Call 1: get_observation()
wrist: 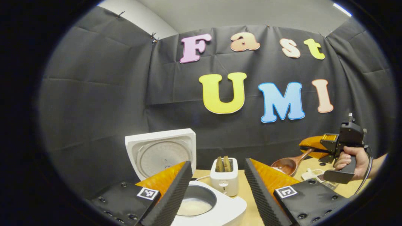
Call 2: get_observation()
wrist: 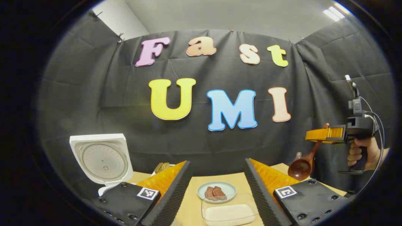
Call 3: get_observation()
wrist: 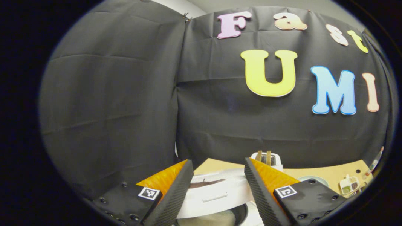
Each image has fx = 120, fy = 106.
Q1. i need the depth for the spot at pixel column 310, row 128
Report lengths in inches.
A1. ~18.4 inches

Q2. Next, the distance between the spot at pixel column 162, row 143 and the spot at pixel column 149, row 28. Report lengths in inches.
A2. ~39.8 inches

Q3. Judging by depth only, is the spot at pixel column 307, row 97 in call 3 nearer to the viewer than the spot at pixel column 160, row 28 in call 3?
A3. Yes

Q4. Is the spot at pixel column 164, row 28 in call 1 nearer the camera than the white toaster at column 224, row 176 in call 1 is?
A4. No

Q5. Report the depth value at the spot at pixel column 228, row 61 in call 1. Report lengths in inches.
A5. ~33.8 inches

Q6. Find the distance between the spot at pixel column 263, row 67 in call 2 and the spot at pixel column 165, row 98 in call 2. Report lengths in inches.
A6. ~32.5 inches

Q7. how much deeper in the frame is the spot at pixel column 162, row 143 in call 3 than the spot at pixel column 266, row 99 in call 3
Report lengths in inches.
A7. ~9.5 inches

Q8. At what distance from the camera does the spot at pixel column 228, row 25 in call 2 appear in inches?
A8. ~73.1 inches

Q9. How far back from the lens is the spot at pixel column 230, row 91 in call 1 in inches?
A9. ~33.7 inches

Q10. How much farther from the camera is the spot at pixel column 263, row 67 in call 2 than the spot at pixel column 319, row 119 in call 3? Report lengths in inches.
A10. 15.4 inches

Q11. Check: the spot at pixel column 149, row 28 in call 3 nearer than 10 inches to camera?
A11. No

